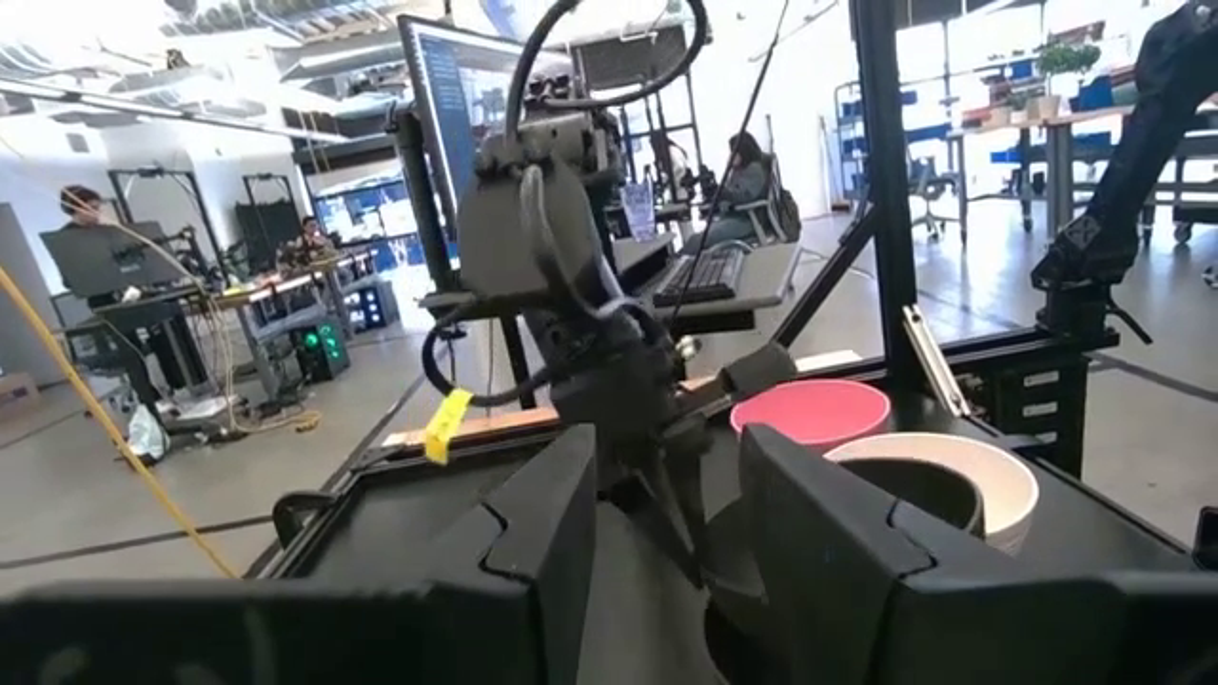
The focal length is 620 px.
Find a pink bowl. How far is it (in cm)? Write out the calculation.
Position in the image: (823, 411)
Edges: (731, 413), (887, 413)
Span in the image = 887 - 731 = 156 px
Real span ≈ 15.2 cm
Distance = focal length × real span / span in the image = 620 × 15.2 / 156 = 60.4 cm
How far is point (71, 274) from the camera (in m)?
3.920
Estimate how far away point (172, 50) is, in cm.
484.9
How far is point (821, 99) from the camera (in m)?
4.735
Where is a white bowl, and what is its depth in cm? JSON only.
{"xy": [1000, 474], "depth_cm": 45.0}
